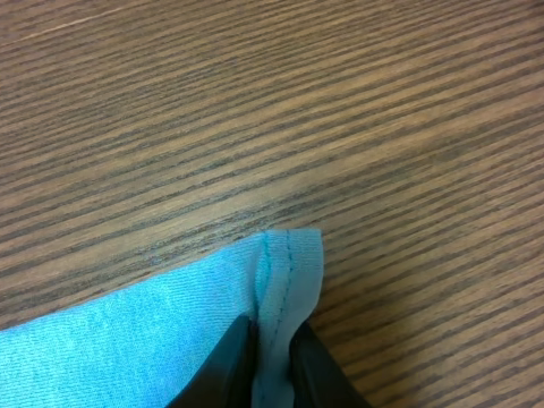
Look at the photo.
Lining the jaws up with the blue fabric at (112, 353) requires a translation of 4.0 cm left and 0.3 cm down.
